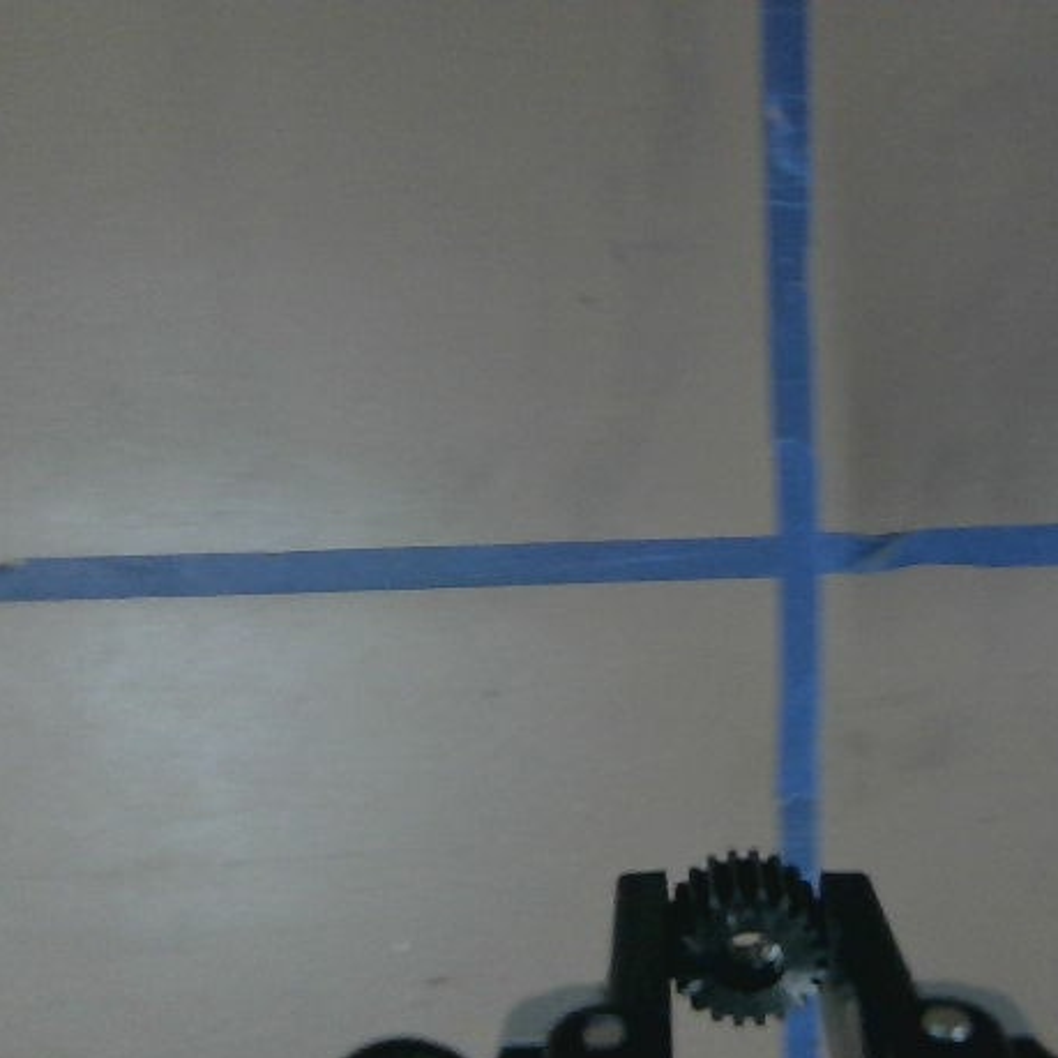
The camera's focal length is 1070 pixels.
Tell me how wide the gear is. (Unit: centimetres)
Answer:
Roughly 1.8 cm.
